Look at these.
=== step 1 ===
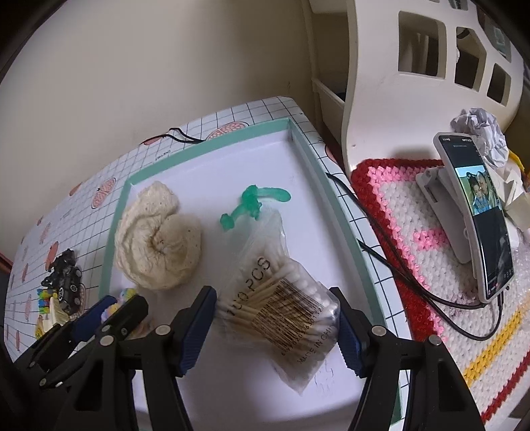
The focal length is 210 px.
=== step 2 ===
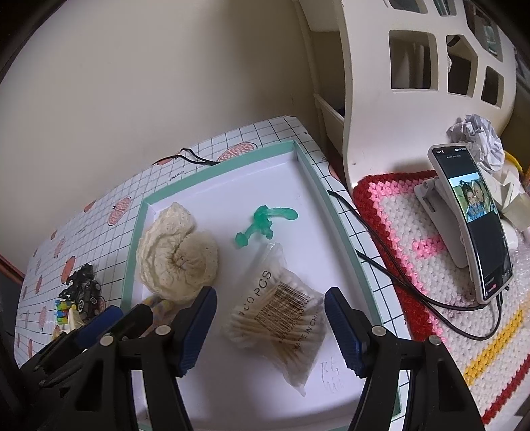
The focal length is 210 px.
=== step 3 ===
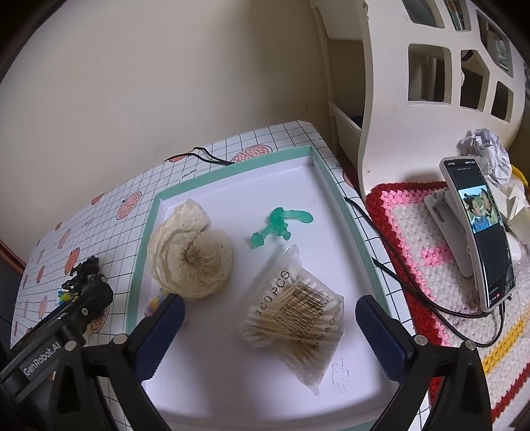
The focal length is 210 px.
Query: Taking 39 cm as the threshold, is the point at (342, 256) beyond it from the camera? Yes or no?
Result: No
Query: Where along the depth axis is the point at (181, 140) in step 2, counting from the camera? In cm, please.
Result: 45.0
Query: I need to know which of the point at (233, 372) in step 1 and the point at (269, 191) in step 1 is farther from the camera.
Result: point at (269, 191) in step 1
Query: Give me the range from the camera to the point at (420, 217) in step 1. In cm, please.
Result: 16.7
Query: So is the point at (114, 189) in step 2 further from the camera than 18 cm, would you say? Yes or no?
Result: Yes
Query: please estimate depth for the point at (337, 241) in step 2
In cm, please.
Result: 17.3
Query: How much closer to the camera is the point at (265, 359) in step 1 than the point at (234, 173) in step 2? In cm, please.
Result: 15.0
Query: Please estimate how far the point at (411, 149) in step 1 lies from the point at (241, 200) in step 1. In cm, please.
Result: 21.0
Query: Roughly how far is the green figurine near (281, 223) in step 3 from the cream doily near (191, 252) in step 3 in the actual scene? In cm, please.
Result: 9.2
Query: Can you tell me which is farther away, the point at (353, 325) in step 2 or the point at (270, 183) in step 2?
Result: point at (270, 183) in step 2
